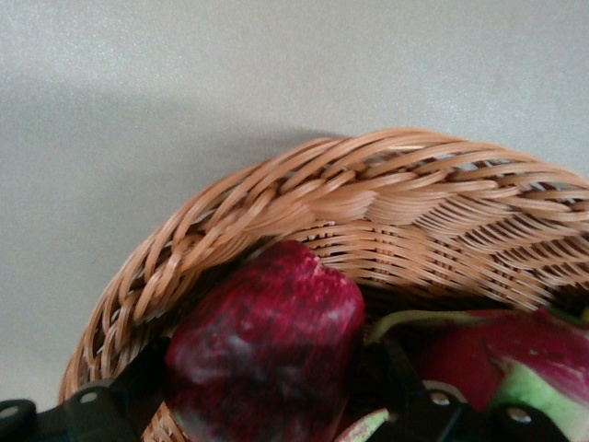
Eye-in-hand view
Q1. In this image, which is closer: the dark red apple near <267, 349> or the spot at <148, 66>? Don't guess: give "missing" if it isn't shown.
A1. The dark red apple near <267, 349>

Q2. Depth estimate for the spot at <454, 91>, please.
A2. 16.3 centimeters

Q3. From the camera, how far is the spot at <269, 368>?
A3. 11.9 centimeters

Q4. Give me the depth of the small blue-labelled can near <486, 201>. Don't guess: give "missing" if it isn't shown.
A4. missing

